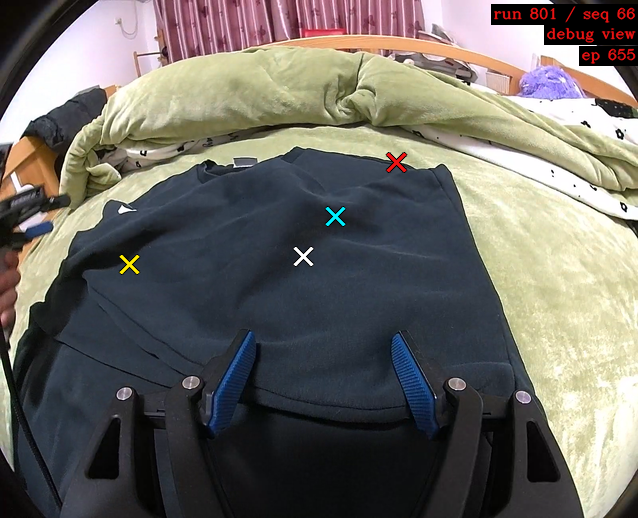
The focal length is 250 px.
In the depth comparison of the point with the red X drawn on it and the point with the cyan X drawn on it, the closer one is the point with the cyan X drawn on it.
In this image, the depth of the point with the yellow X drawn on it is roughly 173mm.
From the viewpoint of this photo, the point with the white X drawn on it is 162mm away.
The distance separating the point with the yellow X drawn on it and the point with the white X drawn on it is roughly 164mm.
